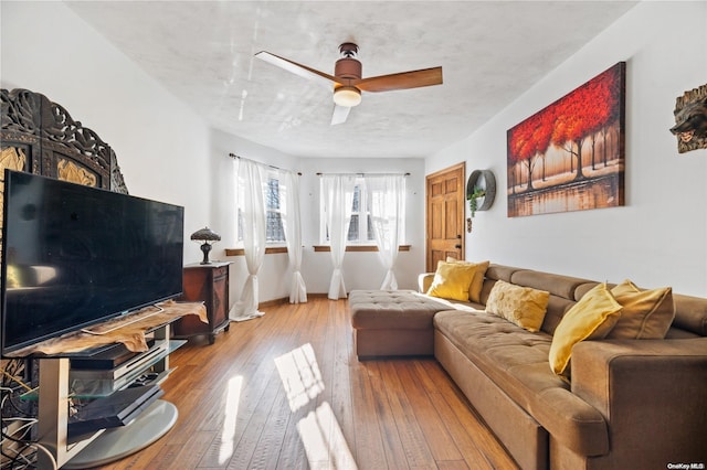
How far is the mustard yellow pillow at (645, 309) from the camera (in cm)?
141.5
